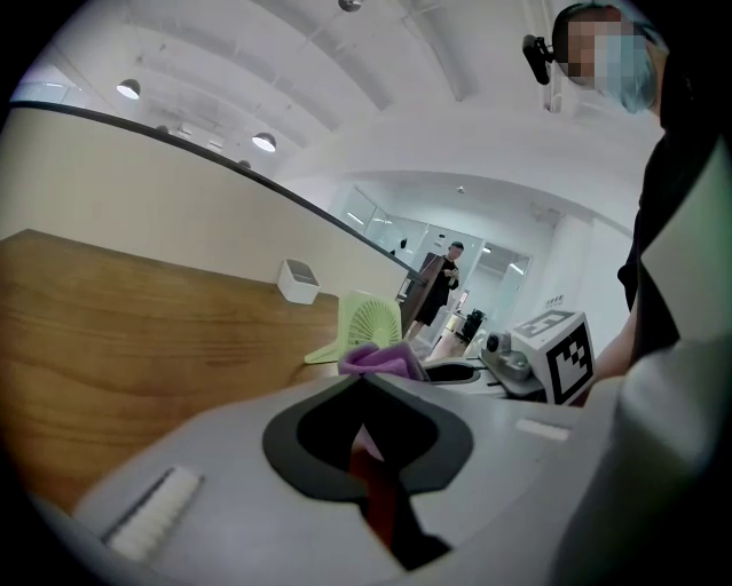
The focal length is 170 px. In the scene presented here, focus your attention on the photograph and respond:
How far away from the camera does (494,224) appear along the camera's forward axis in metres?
2.805

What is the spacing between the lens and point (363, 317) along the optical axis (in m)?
0.220

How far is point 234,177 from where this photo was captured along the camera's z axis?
303 millimetres

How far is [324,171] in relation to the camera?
313.4 cm

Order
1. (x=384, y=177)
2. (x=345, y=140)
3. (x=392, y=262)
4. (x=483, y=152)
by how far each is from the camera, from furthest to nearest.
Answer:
1. (x=345, y=140)
2. (x=384, y=177)
3. (x=483, y=152)
4. (x=392, y=262)

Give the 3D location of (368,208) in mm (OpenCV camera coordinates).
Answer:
(62, -2131, 4093)

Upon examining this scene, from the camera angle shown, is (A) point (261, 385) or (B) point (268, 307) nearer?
(A) point (261, 385)

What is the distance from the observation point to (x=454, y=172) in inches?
61.02

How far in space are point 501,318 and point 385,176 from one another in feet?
10.643

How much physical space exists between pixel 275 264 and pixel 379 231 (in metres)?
4.383

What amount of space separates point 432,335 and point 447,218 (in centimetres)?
254.9

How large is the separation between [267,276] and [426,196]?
4180mm

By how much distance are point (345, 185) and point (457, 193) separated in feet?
7.957

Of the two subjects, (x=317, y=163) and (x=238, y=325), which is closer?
(x=238, y=325)

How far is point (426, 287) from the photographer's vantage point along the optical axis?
165.0 cm

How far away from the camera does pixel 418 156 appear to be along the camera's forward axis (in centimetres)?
183.9

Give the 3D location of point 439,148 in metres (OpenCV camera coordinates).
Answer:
(0.917, -1.793, 1.667)

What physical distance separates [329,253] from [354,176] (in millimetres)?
2896

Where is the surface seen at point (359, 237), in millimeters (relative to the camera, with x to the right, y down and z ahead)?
(-28, -227, 683)

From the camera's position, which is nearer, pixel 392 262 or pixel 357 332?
pixel 357 332

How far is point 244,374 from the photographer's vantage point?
176mm

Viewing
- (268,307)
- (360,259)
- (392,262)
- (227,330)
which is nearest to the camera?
(227,330)

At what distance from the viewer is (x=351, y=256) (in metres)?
0.694
